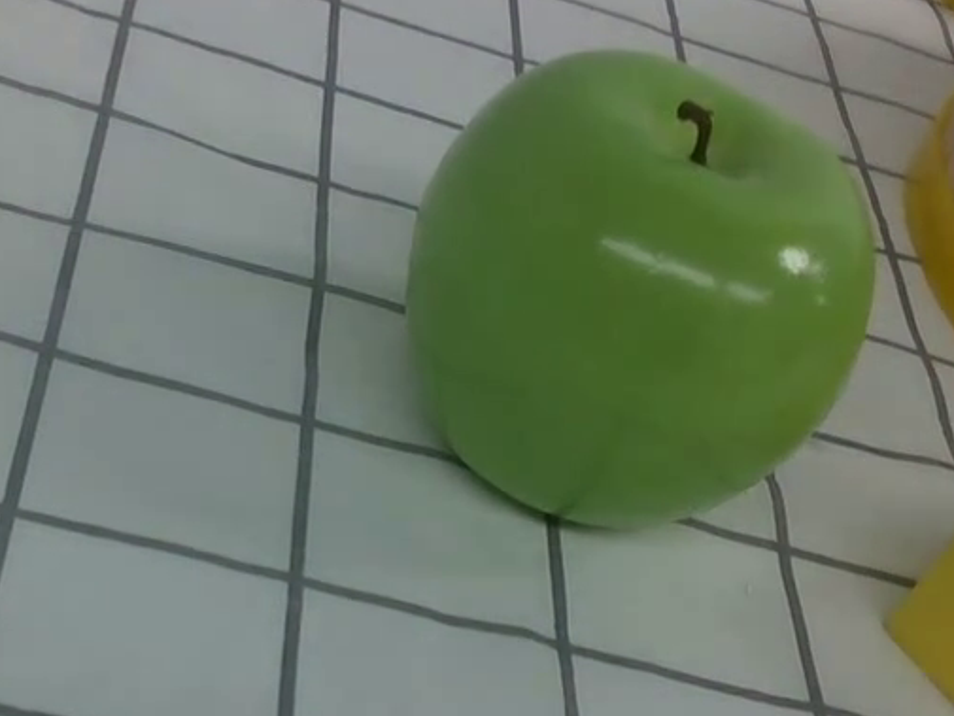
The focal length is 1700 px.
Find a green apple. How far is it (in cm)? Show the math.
Location: (641, 286)
Endpoints: (522, 504), (738, 90)
Span in the image = √((738 - 522)² + (504 - 90)²) = 467 px
Physical span ≈ 7.8 cm
Distance from the camera = focal length · physical span / span in the image = 1700 · 7.8 / 467 = 28.4 cm
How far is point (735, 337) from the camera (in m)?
0.267
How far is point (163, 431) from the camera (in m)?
0.293
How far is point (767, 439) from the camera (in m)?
0.280
